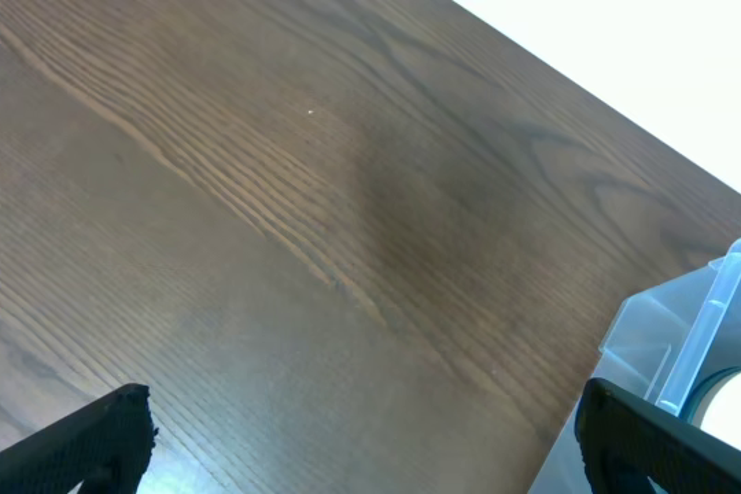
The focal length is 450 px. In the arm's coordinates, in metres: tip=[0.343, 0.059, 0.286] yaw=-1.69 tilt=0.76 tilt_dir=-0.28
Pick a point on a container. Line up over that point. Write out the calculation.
Container: pixel (704, 324)
Going straight down, the gripper lands at: (300, 387)
Error right in the image ≈ 0.256 m
Error up in the image ≈ 0.043 m
Image right, in the arm's axes = (cos(yaw), sin(yaw)) = (cos(-1.69), sin(-1.69)) = (-0.119, -0.993)
Image up, in the arm's axes = (-sin(yaw), cos(yaw)) = (0.993, -0.119)
Move = error right × image right + error up × image up = 0.256 × (-0.119, -0.993) + 0.043 × (0.993, -0.119) = (0.012, -0.259) m
Target = tip + move = (0.343, 0.059) + (0.012, -0.259) = (0.355, -0.200) m
Length of the move = √(0.012² + (-0.259)²) = 0.259 m
Lined up before moving (within 0.02 m)? 0.259 ≥ 0.02, so no
